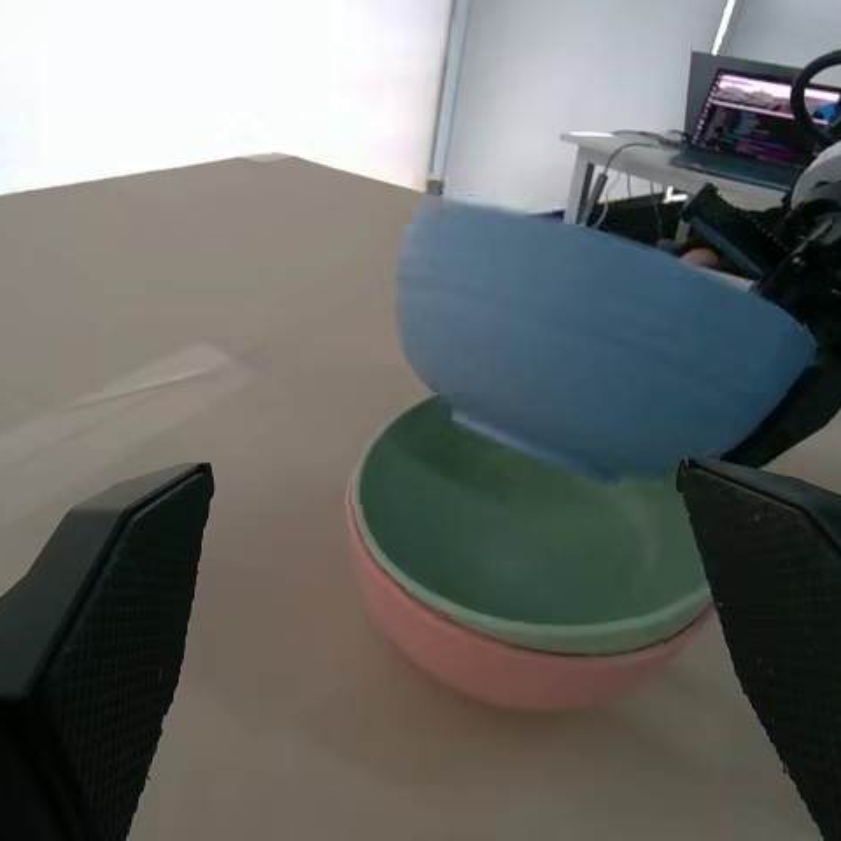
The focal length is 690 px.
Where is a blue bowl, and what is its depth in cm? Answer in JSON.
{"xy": [607, 358], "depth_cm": 19.0}
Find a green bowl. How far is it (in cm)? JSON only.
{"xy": [545, 559], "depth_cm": 27.6}
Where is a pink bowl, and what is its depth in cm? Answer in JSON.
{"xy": [486, 670], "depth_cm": 19.9}
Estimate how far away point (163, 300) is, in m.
0.494
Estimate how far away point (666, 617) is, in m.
0.191
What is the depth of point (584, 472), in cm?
22.7
